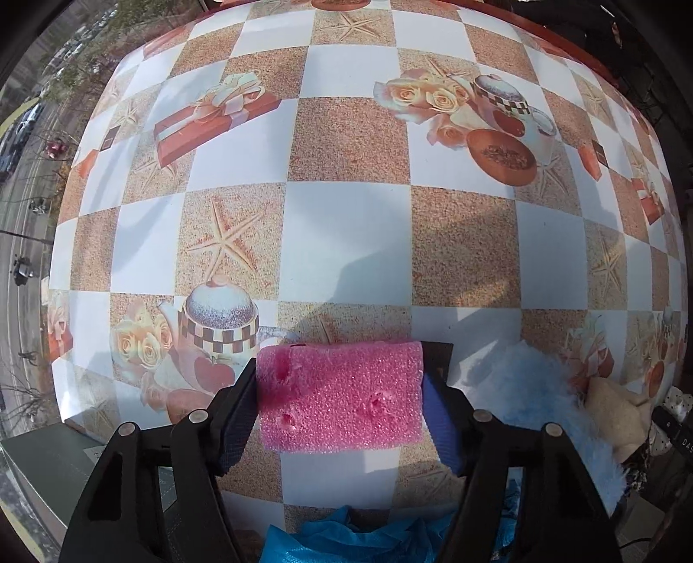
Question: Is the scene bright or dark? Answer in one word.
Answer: Bright

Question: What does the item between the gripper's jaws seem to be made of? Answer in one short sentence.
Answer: It seems to be made of porous foam.

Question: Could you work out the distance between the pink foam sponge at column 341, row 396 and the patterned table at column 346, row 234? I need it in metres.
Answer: 0.075 metres

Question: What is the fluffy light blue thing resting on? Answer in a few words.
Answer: the checkered table covering

